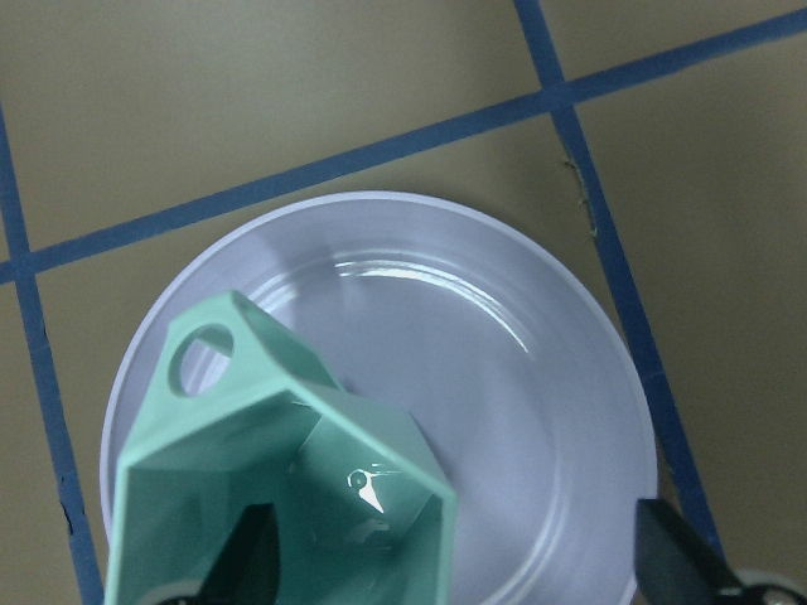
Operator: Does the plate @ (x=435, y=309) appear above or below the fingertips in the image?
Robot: In the image, the plate @ (x=435, y=309) is above the fingertips.
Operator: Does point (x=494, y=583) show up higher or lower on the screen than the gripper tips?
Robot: In the frame, point (x=494, y=583) appears lower than the gripper tips.
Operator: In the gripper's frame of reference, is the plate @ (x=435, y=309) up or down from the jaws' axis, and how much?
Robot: It's 0.048 m up.
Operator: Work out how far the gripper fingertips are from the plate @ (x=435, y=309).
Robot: That's about 0.087 m.
